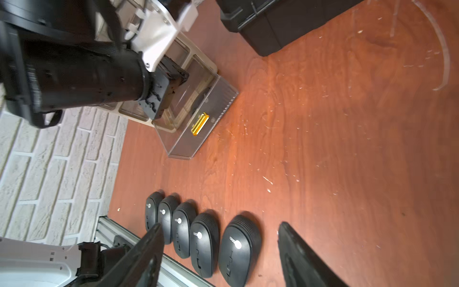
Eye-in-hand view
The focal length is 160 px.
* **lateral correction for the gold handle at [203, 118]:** left
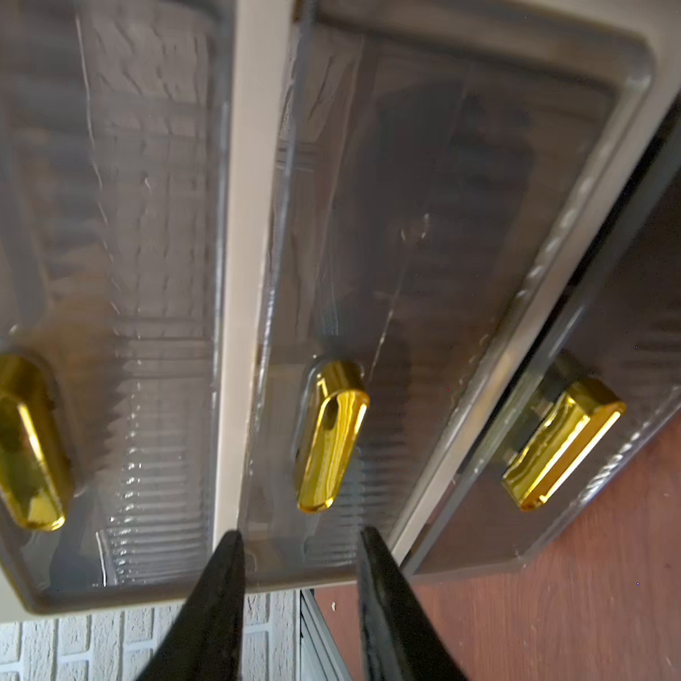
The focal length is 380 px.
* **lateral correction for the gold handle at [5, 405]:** left
